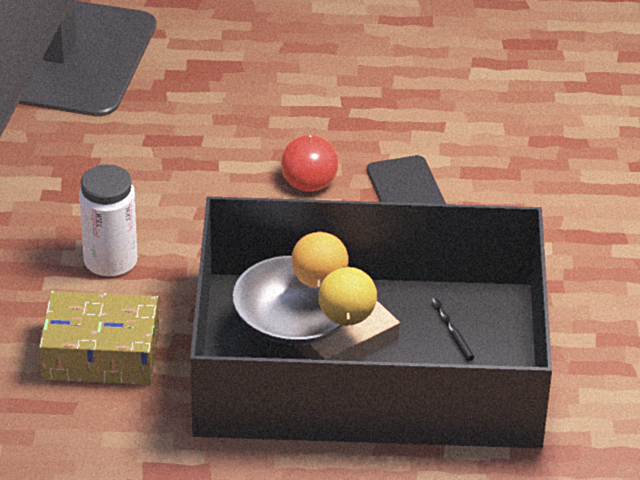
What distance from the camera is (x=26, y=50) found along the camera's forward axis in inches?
109.96

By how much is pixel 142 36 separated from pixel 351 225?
0.53 m

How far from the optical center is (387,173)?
284.9cm

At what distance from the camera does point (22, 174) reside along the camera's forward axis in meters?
2.85

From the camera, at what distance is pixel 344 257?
2.60m

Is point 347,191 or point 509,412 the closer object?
point 509,412

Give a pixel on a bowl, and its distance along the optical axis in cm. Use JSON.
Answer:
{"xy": [281, 304], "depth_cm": 263.4}

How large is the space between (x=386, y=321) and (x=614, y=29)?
67.2cm

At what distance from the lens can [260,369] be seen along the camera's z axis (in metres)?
2.46

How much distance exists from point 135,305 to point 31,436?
0.633 feet

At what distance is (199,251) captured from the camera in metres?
2.75

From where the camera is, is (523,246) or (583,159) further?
(583,159)

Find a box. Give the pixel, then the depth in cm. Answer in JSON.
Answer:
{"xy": [99, 337], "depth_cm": 256.6}

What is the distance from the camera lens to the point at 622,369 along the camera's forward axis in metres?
2.62

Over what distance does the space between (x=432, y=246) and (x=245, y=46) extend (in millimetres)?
506

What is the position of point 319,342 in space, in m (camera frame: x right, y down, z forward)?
(-0.001, 0.114, 2.597)

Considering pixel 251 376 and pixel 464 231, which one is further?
pixel 464 231

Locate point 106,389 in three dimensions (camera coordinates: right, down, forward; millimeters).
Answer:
(-236, 165, 2579)

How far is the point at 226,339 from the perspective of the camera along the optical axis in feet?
8.65
